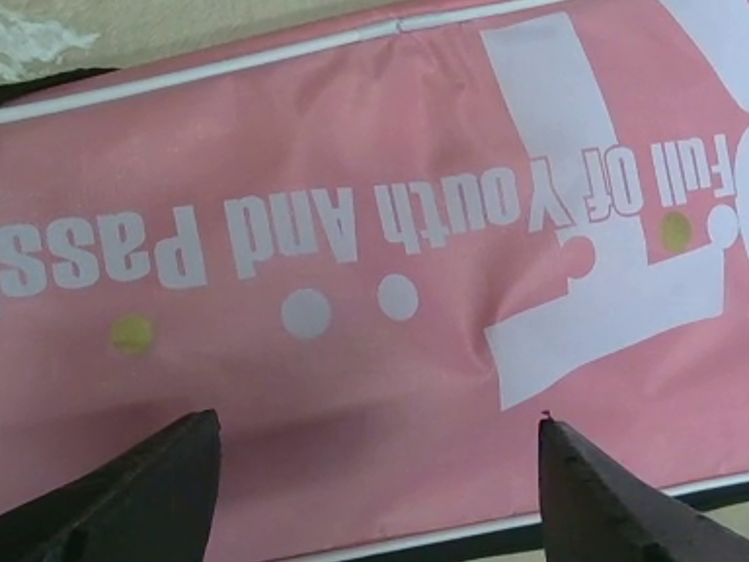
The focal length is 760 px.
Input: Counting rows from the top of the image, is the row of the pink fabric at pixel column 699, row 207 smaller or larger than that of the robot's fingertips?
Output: smaller
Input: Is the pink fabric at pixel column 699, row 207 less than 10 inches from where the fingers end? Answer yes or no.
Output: yes
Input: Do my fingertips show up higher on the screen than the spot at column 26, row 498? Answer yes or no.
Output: yes
